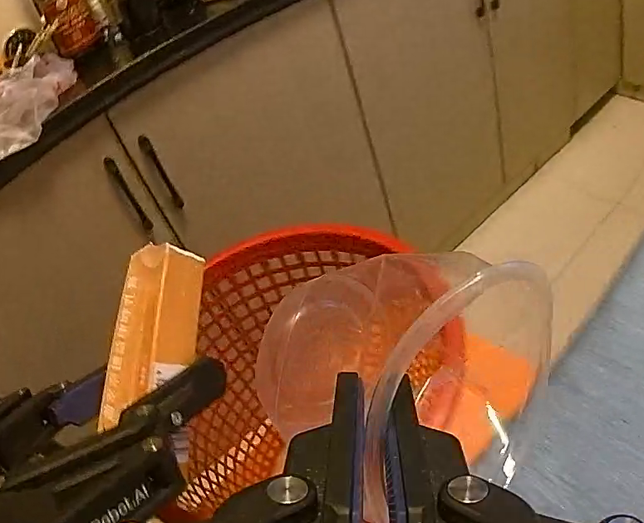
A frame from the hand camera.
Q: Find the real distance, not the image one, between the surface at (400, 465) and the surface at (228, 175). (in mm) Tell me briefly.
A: That's roughly 717 millimeters.
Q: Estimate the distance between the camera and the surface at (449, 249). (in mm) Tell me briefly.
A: I'd say 1245 millimeters.
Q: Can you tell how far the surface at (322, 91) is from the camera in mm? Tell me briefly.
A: Its depth is about 805 millimeters.
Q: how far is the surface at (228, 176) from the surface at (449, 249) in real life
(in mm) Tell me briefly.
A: 671 millimeters or so.
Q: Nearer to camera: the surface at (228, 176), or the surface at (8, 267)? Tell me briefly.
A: The surface at (8, 267) is nearer.
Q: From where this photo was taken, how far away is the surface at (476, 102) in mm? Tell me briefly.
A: Somewhere near 1067 millimeters.
